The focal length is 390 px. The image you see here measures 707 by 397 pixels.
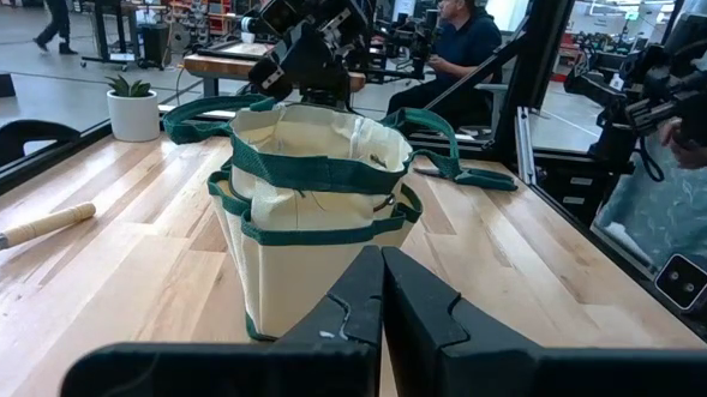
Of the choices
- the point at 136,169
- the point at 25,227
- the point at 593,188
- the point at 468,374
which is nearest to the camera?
the point at 468,374

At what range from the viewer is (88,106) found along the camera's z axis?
10.199 feet

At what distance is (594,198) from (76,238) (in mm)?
936

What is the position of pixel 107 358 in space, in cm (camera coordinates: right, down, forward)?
(-2.3, 1.5, 3.5)

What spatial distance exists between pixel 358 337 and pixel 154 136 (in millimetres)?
725

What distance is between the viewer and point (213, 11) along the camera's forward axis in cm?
407.0

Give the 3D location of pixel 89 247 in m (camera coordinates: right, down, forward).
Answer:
(-0.267, 0.050, 0.384)

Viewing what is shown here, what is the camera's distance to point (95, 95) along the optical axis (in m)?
3.394

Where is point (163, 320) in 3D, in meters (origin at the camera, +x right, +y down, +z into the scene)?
(-0.156, 0.101, 0.314)

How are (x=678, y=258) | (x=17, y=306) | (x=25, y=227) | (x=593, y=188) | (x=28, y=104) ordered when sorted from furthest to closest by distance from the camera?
(x=28, y=104), (x=593, y=188), (x=678, y=258), (x=25, y=227), (x=17, y=306)

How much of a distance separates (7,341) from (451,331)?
0.344 meters

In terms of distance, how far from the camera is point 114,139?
0.660m

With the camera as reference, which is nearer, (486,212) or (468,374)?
(468,374)

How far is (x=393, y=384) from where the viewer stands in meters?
0.263

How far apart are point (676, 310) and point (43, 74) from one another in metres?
4.835

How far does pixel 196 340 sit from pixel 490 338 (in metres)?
0.297

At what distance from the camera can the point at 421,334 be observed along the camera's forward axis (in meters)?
0.069

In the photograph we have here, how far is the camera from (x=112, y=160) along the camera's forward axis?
23.19 inches

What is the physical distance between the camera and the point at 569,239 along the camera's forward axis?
54.7cm

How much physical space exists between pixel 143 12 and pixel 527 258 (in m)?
4.765

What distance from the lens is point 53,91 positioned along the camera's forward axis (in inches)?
130.92

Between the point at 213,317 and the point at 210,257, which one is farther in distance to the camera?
the point at 210,257

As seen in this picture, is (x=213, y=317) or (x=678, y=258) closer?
(x=213, y=317)
